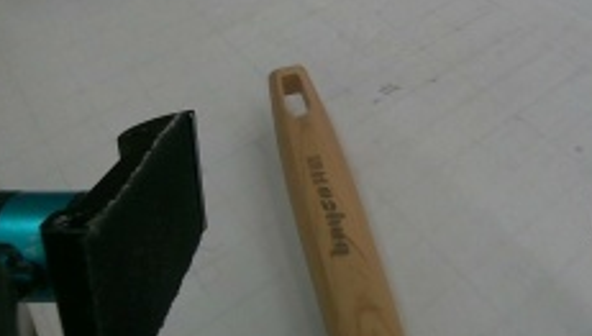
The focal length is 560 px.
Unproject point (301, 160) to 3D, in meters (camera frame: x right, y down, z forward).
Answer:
(0.002, -0.003, 0.198)

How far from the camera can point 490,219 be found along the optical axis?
0.20 metres

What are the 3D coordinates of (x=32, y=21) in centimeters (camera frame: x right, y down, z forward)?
(-14.3, -8.0, 31.0)

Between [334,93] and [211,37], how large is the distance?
78 mm

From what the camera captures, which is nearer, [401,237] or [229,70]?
[401,237]

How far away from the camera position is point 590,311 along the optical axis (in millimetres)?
176

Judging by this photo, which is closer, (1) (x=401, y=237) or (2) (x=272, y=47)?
(1) (x=401, y=237)

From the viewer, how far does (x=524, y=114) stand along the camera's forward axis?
0.23 meters

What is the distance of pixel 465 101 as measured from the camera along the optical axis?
0.24m

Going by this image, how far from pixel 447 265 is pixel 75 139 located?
165mm

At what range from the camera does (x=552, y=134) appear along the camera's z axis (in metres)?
0.22

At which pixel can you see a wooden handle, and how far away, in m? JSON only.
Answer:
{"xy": [331, 229], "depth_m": 0.180}

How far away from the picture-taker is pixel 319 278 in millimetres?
177

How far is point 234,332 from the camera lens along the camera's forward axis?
187mm

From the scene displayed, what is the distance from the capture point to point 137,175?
8.0 centimetres

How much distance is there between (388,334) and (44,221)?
0.12m

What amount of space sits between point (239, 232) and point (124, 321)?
134mm

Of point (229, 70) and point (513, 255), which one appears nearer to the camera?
point (513, 255)
